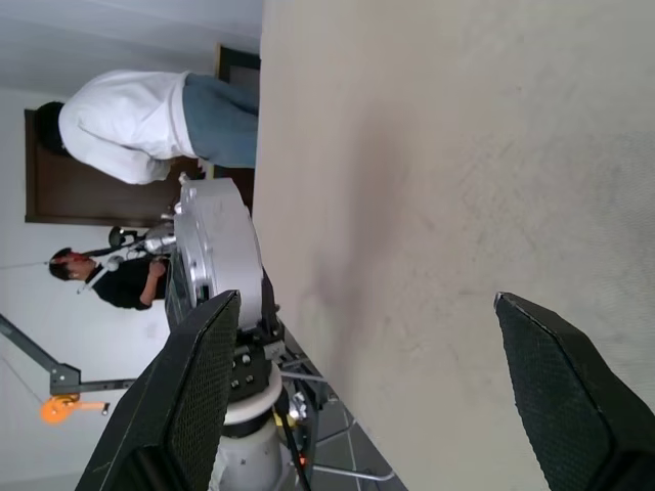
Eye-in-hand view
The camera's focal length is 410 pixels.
Q: What's the distance from my viewpoint to pixel (329, 339), in centimeters?
A: Approx. 38.5 cm
Q: Is it more than 11 cm from the camera to pixel (244, 399)? Answer yes or no.
A: Yes
Q: Estimate the distance from the camera to pixel (596, 16). (in centimeters)
A: Approx. 15.4 cm
Q: Check whether pixel (547, 406) lies at a greater depth than pixel (485, 207). Answer yes or no.
A: No
Q: Which one's nearer, pixel (517, 390) or pixel (495, 83)?
A: Pixel (517, 390)
Q: Not the pixel distance, the real one: how far is pixel (329, 339) from pixel (596, 16), in centimeters?
A: Approx. 30.9 cm
